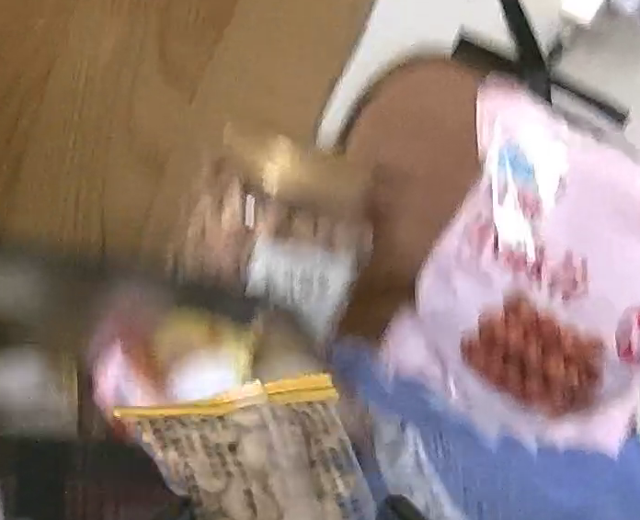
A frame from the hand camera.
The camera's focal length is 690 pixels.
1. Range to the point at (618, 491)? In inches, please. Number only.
18.1
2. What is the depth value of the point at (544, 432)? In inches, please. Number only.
19.4
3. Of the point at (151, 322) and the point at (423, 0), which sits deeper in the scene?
point at (423, 0)
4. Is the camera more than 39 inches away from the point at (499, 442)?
no
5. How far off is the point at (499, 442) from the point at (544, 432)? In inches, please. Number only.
2.4
